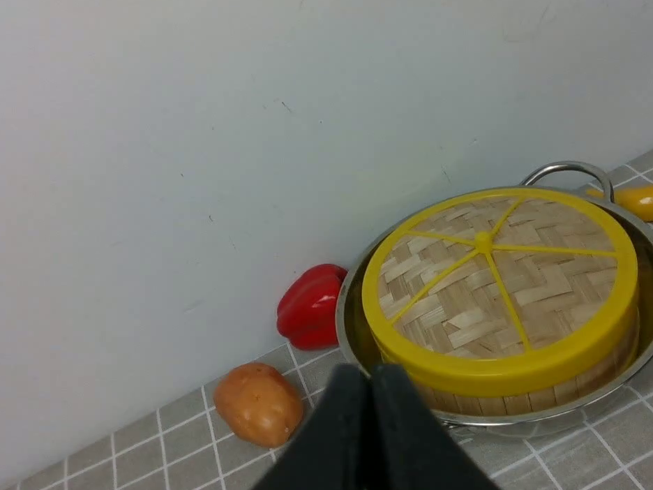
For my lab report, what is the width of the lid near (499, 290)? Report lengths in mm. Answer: Roughly 210 mm.
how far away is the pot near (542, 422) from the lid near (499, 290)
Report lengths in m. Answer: That's roughly 0.099 m.
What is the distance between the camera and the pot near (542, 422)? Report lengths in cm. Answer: It's roughly 43.2 cm from the lens.
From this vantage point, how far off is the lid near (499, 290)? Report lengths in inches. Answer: It's about 18.5 in away.
